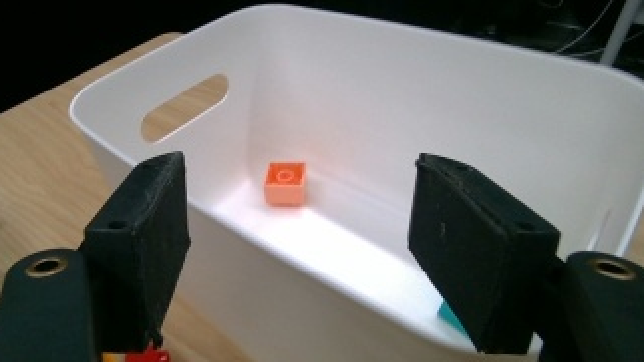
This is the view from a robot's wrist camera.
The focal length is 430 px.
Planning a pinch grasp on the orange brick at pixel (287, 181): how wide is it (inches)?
1.3
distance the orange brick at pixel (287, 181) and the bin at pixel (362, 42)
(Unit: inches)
4.8
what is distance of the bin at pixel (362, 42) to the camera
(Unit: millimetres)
290
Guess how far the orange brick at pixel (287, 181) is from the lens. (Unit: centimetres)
35.1
